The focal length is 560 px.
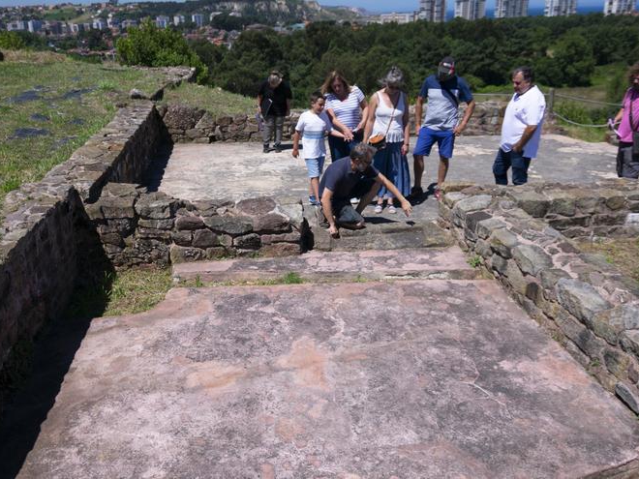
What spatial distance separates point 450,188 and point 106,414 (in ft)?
14.8

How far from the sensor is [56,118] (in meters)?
9.30

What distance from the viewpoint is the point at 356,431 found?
331 centimetres

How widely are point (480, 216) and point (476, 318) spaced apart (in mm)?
1460

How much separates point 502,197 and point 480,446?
3636 millimetres

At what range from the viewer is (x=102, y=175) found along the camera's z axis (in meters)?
6.08

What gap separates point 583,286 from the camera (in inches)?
168

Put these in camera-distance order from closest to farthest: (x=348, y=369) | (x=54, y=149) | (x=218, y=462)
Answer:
(x=218, y=462) → (x=348, y=369) → (x=54, y=149)

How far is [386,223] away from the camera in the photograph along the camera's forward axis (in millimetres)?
6464

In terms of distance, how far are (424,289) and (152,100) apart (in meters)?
8.75

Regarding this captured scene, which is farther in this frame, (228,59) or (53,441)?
(228,59)

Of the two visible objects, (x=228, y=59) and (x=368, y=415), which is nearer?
(x=368, y=415)

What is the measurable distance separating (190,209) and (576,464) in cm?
403

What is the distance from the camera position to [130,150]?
7.87m

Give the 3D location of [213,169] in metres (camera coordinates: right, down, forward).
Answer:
(-1.78, -1.17, 9.36)

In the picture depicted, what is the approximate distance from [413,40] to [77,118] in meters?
69.3

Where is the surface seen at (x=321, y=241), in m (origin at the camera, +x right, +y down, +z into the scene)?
(0.02, 0.02, 5.95)

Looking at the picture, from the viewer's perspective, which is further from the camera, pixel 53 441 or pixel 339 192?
pixel 339 192

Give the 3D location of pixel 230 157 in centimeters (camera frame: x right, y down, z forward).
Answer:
(-161, -149, 1016)

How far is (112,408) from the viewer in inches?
136

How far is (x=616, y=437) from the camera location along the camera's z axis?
11.0 feet

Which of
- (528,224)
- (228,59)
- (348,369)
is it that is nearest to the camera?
(348,369)

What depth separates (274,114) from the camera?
10327mm
